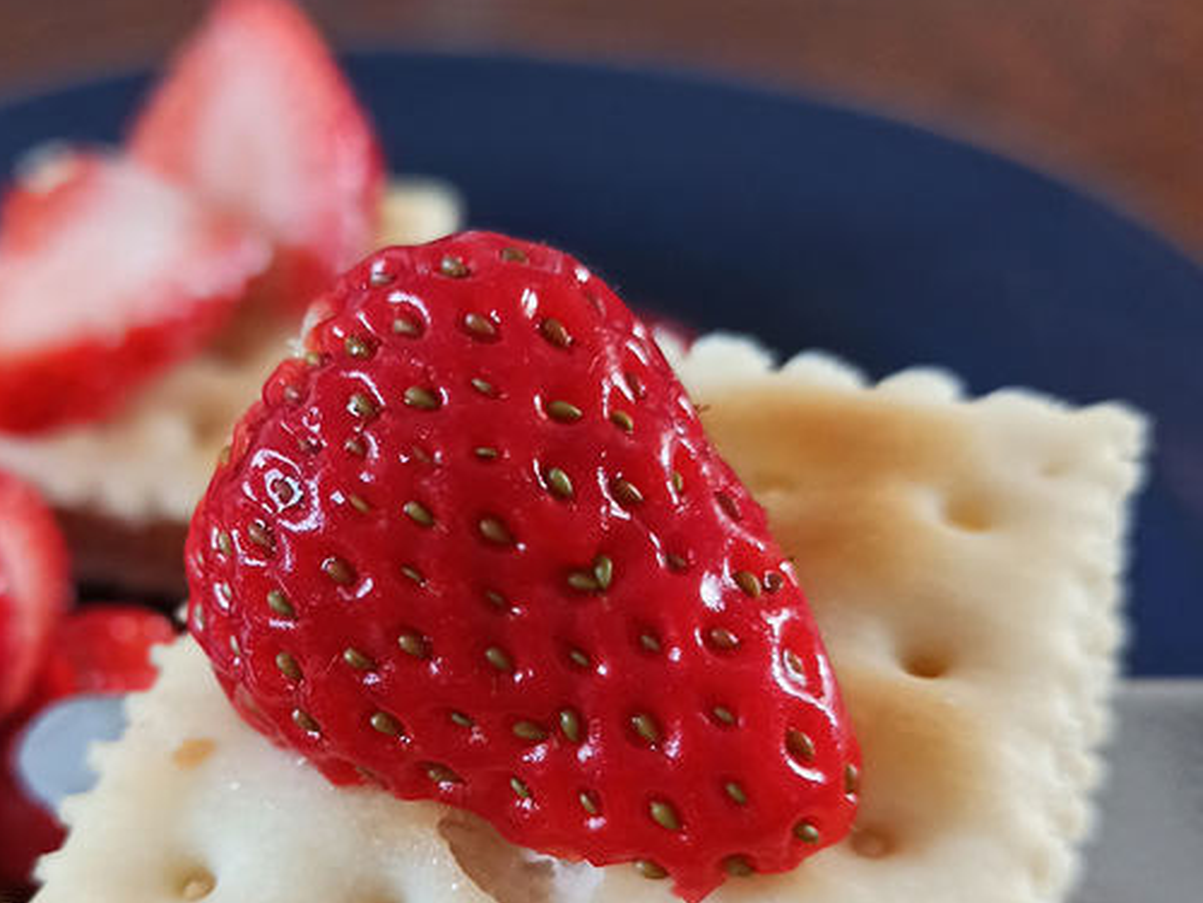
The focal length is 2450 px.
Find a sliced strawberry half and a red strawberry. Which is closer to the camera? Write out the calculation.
Sliced strawberry half: at (87, 292), depth ≈ 17.4 cm
Red strawberry: at (520, 576), depth ≈ 11.4 cm
Compare the depths: 11.4 < 17.4
Answer: red strawberry
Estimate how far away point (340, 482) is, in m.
0.115
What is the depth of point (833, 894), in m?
0.121
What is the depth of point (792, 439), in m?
0.138
